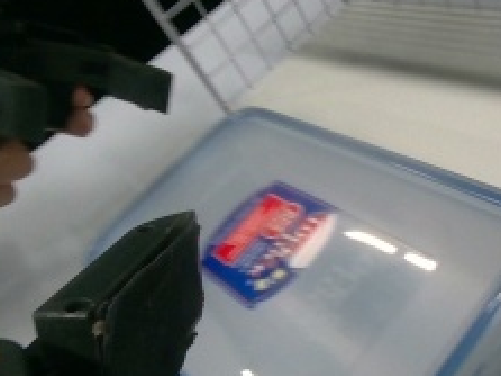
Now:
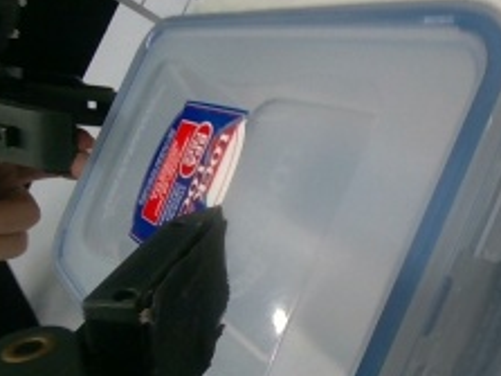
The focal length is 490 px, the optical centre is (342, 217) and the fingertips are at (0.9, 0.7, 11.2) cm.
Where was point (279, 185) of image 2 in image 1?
[349, 285]
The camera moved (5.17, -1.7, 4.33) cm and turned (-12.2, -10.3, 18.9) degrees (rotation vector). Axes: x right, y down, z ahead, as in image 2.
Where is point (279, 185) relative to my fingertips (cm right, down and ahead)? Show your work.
Match in image 1: (349, 285)
Lens distortion: small
Without the rotation = (349, 285) rotated by (12.2, 10.3, -18.9) degrees = (442, 161)
Disparity in x = 442 - 279 = 163 px
Pixels from centre = 442 - 342 = 100 px
Depth = (focal length * move right - pixels from centre * move ahead) / disparity = (490 * 5.17 - 100 * 4.33) / 163 = (2533.3 - 433) / 163 = 2100.3 / 163 = 12.9 cm
Right of the camera = (x - centre x) * depth / focal length = (279 - 342) * 12.9 / 490 = -1.7 cm
Down from the camera = (y - centre y) * depth / focal length = (185 - 217) * 12.9 / 490 = -0.8 cm
From the fingertips = (right, down, depth) - fingertips = (-1.7, -0.8, 12.9) - (0.9, 0.7, 11.2) = (-2.6, -1.5, 1.7) cm
Between the fingers? no
